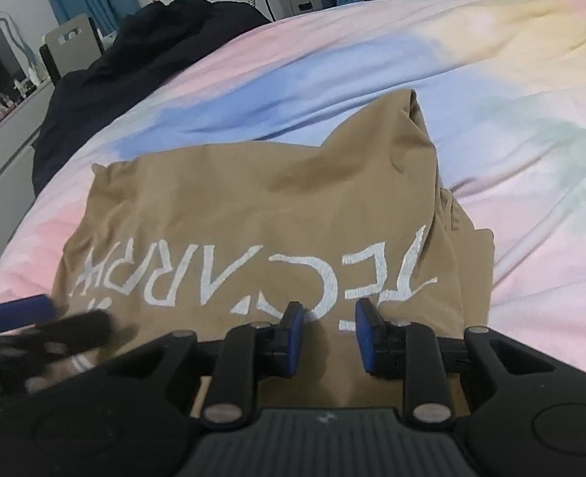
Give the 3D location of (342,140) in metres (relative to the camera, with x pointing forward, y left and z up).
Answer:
(0.204, -0.029, 0.058)

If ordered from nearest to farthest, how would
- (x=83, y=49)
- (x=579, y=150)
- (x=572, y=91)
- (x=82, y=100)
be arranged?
(x=579, y=150)
(x=572, y=91)
(x=82, y=100)
(x=83, y=49)

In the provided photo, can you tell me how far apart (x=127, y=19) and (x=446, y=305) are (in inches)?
25.94

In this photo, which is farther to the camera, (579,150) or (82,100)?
(82,100)

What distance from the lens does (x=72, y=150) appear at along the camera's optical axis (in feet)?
1.76

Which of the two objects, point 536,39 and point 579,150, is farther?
point 536,39

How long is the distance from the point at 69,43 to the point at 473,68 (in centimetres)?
146.9

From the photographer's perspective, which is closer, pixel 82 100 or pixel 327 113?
pixel 327 113

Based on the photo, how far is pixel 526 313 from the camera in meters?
0.15

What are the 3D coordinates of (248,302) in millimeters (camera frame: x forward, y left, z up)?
(164, 21, -29)

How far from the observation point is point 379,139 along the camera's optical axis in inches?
7.51

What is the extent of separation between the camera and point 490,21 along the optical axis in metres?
0.33

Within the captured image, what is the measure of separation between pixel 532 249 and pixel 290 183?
15.0 cm

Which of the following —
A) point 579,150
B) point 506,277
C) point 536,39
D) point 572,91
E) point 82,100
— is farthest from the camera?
point 82,100

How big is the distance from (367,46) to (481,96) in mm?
139

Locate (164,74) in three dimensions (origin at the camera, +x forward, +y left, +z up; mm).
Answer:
(561, 236, 287)

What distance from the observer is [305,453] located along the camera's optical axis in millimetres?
49

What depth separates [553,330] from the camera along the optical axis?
0.13m

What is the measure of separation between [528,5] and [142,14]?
614 millimetres

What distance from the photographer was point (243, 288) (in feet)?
0.56

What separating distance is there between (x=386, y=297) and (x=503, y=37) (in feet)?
1.26

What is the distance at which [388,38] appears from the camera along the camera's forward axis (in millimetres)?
344

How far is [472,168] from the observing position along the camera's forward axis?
226 millimetres
